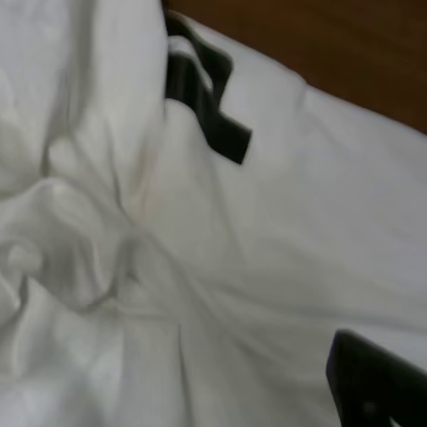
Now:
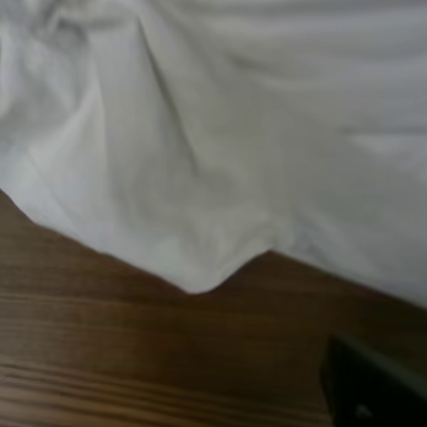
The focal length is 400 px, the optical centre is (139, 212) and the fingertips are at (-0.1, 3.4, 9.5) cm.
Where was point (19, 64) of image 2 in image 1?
[45, 324]
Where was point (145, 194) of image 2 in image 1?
out of view
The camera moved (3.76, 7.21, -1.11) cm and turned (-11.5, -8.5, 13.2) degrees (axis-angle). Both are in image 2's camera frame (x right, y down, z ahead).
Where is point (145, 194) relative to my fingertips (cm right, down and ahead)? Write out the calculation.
Match in image 1: out of view, so can't triangulate
Depth: about 19.2 cm
Right of the camera = (x - centre x) * depth / focal length = (145 - 139) * 19.2 / 400 = 0.3 cm
Down from the camera = (y - centre y) * depth / focal length = (194 - 212) * 19.2 / 400 = -0.9 cm
From the fingertips = (right, down, depth) - fingertips = (0.3, -0.9, 19.2) - (-0.1, 3.4, 9.5) = (0.4, -4.3, 9.7) cm
Between the fingers? no
